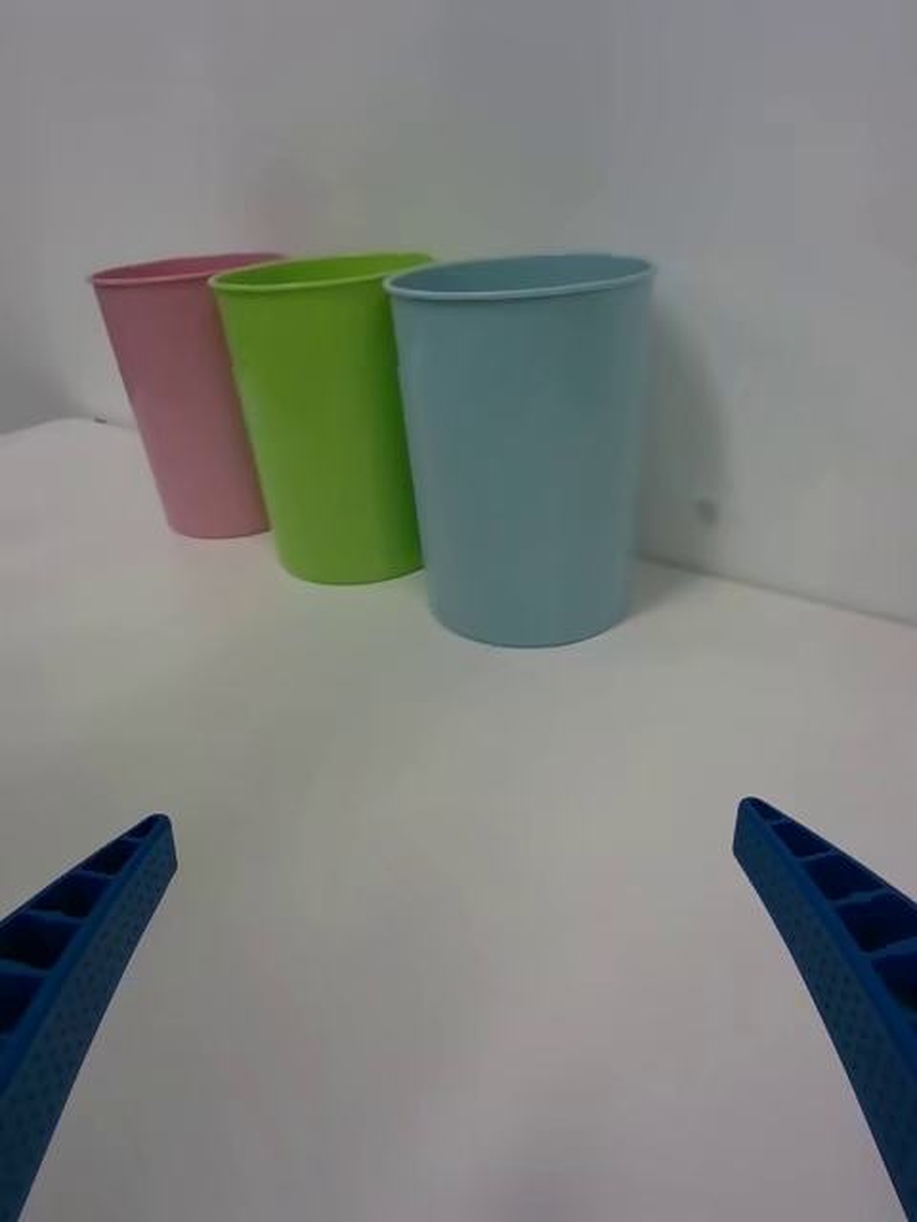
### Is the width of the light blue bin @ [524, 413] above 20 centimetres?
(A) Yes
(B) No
(B)

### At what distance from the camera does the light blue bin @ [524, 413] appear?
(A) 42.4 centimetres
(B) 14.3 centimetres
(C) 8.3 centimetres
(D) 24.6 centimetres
(A)

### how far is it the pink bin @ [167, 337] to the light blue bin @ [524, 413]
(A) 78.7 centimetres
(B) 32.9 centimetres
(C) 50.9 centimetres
(B)

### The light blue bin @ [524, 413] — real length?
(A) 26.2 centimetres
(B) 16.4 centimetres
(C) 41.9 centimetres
(A)

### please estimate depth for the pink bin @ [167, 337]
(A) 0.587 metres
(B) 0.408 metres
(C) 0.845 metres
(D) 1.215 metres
(A)

